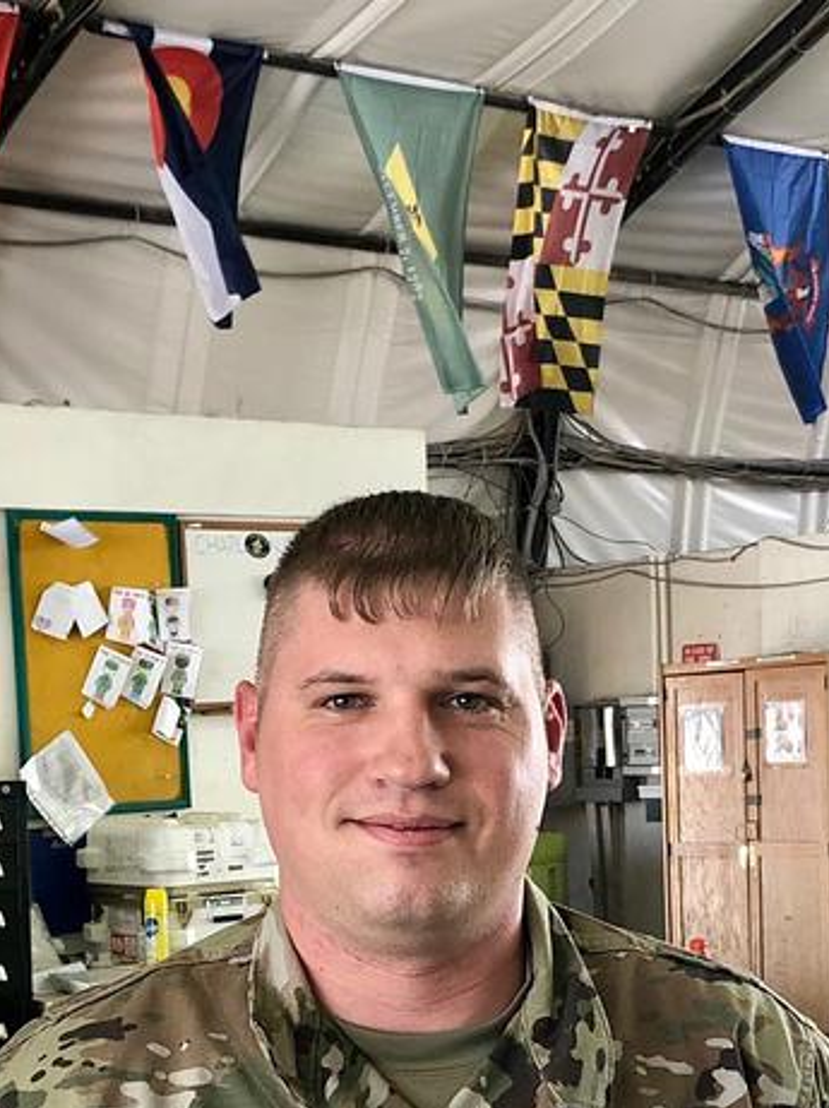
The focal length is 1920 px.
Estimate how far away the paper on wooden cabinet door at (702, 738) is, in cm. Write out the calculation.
Opposite edges: (700, 703), (702, 775)
Real span ≈ 34.8 cm
Span in the image = √((702 - 700)² + (775 - 703)²) = 72 px
Depth = focal length × real span / span in the image = 1920 × 34.8 / 72 = 928.0 cm
